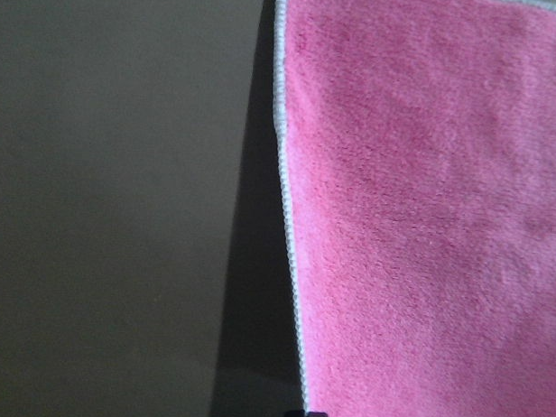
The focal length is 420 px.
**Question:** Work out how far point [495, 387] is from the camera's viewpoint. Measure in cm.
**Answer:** Maybe 22.8 centimetres.

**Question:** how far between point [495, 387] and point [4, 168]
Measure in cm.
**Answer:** approx 27.3 centimetres

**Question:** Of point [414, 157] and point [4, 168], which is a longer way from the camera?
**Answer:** Point [414, 157], by depth.

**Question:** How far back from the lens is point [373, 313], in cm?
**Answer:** Its depth is about 21.5 centimetres.

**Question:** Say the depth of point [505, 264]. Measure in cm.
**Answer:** Estimated at 23.0 centimetres.

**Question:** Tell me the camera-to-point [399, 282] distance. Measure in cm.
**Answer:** Roughly 21.9 centimetres.

